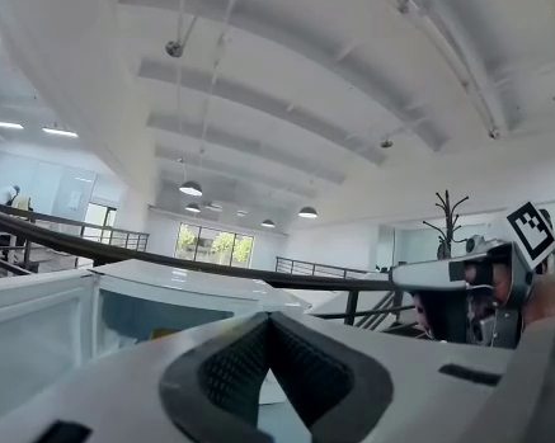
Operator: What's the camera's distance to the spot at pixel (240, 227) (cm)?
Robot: It's about 570.4 cm away.
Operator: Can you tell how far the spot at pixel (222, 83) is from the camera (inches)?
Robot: Somewhere near 104.8 in.
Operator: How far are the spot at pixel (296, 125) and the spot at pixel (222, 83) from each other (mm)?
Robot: Around 1457 mm, point to point.
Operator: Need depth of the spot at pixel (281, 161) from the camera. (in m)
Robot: About 4.429 m from the camera.
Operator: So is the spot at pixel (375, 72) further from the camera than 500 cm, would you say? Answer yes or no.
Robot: no
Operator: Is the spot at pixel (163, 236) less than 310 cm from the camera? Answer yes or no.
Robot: no
